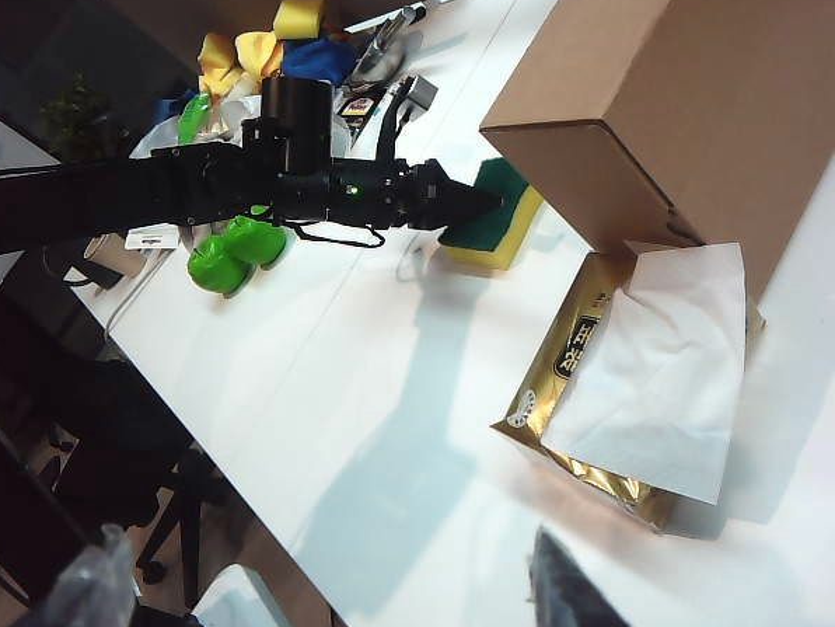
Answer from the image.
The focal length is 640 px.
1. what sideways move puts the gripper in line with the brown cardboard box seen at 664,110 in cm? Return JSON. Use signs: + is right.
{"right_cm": 13.1}
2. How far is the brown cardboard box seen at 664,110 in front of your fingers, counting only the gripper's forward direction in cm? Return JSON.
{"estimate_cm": 24.3}
